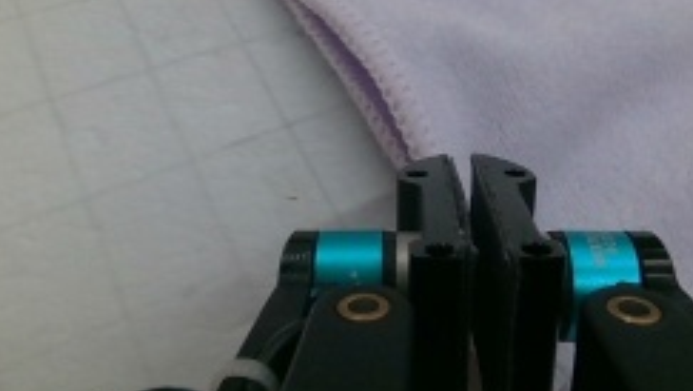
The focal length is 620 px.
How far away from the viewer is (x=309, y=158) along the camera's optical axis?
0.122 m

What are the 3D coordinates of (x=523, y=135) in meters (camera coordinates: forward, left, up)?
(0.113, -0.033, 0.011)

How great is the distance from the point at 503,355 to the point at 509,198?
0.071 ft

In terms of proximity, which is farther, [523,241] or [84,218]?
[84,218]

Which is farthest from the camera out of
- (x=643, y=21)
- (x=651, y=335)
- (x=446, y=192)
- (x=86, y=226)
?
(x=643, y=21)

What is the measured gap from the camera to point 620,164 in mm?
113

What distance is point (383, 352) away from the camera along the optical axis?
6.2 centimetres

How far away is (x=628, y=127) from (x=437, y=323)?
7.1cm

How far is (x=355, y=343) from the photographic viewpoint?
2.49 inches

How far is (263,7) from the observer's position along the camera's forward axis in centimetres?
14.0

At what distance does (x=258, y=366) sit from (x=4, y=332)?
0.181 feet

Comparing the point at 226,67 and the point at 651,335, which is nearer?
the point at 651,335

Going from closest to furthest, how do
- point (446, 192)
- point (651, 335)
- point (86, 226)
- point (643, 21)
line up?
point (651, 335)
point (446, 192)
point (86, 226)
point (643, 21)

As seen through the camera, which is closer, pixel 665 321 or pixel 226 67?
pixel 665 321

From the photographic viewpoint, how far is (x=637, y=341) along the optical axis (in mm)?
63

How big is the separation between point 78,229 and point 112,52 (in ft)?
0.131

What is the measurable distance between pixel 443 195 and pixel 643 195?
47 millimetres

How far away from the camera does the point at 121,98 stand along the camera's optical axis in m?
0.125

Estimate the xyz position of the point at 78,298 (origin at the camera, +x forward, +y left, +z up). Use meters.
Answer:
(0.105, 0.044, -0.017)

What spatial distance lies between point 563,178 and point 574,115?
0.056 ft

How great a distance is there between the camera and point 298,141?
0.406ft

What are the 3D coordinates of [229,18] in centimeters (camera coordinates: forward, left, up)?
(13.7, 2.5, 3.9)

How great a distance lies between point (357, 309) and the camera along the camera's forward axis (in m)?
0.069
